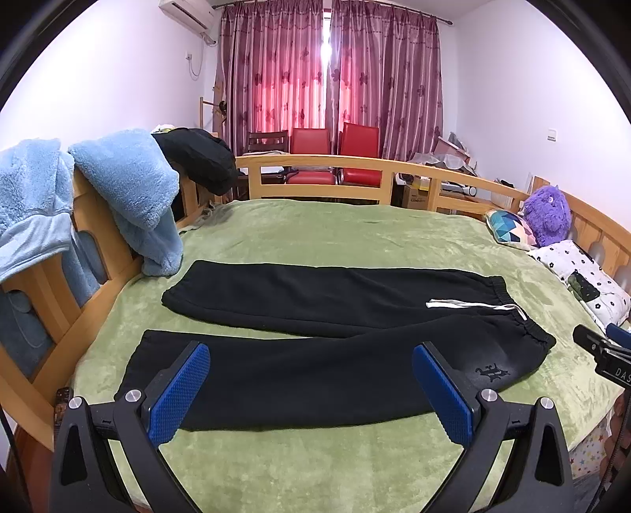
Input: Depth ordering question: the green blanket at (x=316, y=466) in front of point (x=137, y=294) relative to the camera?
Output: Yes.
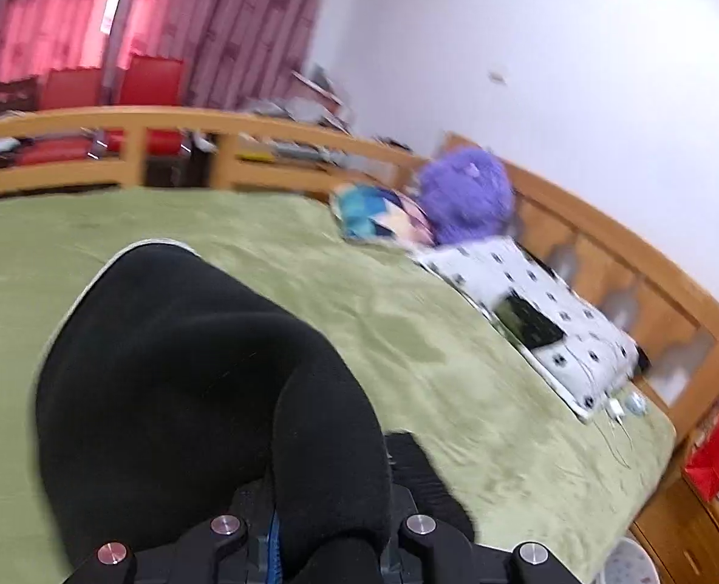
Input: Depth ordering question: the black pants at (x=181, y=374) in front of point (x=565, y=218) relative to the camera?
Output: Yes.
